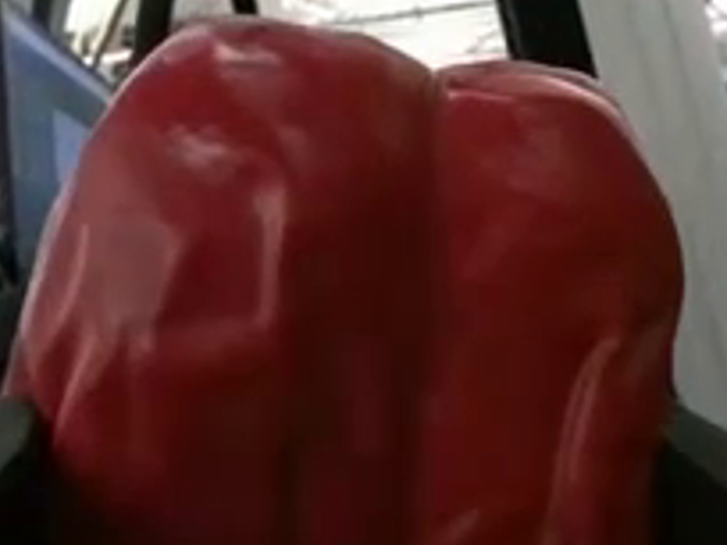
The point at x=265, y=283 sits 94 millimeters from the camera.
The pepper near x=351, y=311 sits 96 millimeters from the camera.
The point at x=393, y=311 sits 97 millimeters from the camera.
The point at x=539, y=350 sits 98 millimeters from the camera.
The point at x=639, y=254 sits 100 millimeters from the camera.
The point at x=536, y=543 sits 97 millimeters from the camera.
